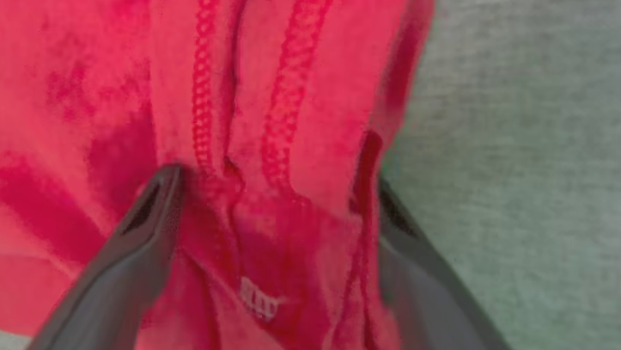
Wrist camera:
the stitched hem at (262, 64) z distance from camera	87mm
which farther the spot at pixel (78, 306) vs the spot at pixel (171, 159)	the spot at pixel (171, 159)
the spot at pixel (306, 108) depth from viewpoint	86mm
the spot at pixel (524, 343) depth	97mm
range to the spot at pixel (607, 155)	86mm
